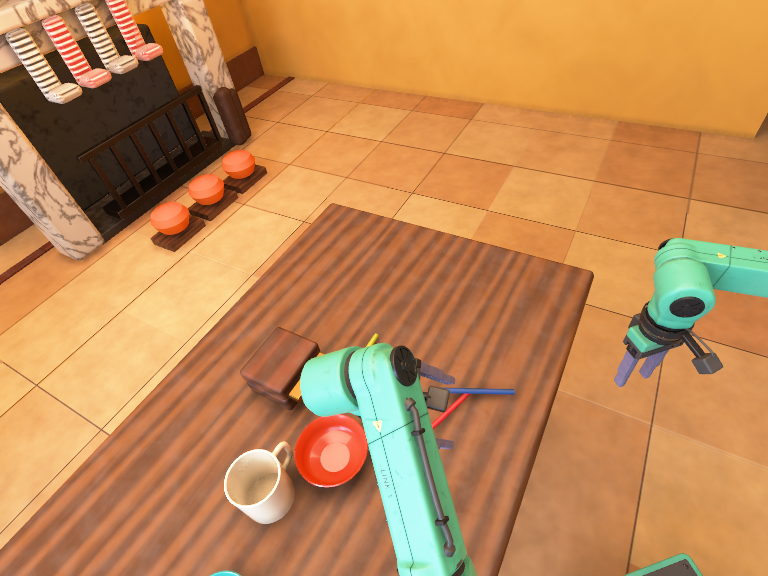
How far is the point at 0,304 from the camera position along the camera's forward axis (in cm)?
239.1

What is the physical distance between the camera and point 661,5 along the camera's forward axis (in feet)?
8.054

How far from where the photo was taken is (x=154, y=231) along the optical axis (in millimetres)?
2692

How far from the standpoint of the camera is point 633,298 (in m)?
1.962

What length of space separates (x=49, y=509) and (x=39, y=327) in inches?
69.44

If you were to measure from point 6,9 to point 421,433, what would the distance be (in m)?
2.673

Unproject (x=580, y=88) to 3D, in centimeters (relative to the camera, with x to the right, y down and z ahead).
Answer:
(132.7, -134.8, 295.1)

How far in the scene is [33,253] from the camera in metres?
2.653

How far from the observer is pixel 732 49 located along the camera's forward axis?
2.437 meters

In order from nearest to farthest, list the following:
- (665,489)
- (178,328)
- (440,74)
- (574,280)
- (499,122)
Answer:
1. (574,280)
2. (665,489)
3. (178,328)
4. (499,122)
5. (440,74)

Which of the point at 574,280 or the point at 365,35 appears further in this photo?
the point at 365,35

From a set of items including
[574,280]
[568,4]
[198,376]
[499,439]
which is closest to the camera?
[499,439]

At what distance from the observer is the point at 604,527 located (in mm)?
1377

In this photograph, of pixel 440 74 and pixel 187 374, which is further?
pixel 440 74

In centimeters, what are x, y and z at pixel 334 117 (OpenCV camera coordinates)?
(-39.2, -135.0, 346.0)

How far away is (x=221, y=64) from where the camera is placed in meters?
2.988

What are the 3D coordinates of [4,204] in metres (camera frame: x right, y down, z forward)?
(-2.359, -0.519, 2.716)

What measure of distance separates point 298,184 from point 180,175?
0.802 m

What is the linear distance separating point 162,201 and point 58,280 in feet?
2.561

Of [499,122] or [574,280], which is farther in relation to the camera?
[499,122]

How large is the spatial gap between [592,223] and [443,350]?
1684 mm

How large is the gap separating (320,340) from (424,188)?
181.3 centimetres

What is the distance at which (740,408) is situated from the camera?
1.581m
